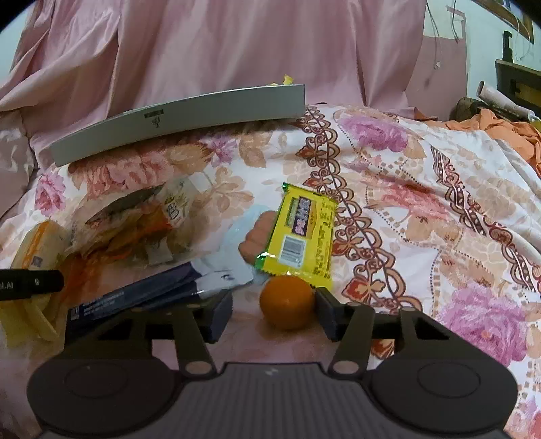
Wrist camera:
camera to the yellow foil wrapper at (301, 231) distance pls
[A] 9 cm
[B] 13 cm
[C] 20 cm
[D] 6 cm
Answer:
C
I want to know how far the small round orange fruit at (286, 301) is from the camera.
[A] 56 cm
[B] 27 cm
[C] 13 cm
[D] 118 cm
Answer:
C
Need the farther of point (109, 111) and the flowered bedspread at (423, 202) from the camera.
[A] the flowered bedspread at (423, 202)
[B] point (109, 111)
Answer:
B
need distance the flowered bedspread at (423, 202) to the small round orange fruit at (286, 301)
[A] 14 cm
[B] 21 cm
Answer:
B
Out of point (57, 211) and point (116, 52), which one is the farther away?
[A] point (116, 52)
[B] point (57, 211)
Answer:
A
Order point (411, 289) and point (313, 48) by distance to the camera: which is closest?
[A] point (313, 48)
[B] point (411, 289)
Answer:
B
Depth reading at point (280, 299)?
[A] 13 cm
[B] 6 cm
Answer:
A
